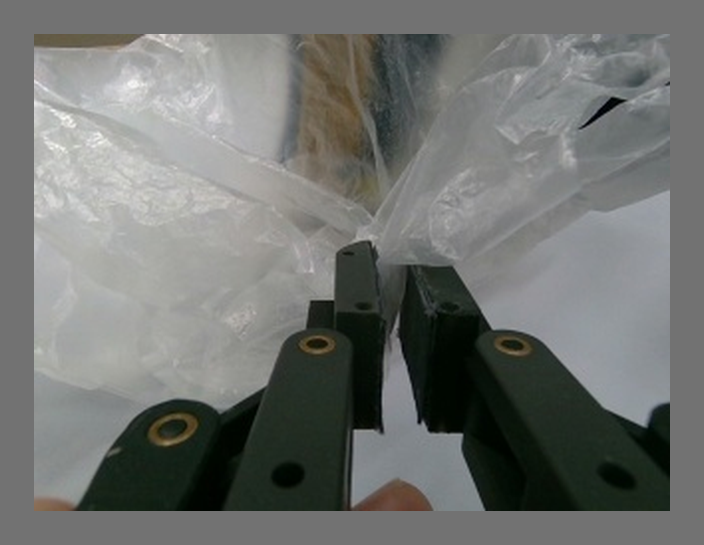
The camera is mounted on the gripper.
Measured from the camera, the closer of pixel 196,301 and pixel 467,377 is pixel 467,377.
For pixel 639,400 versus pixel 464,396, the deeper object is pixel 639,400.
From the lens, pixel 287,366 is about 3 inches away.
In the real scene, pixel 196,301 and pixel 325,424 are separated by 5 inches, point to point.
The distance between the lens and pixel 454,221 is 4 inches.
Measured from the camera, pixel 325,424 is 2 inches away.
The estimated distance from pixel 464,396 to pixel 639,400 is 5 inches.
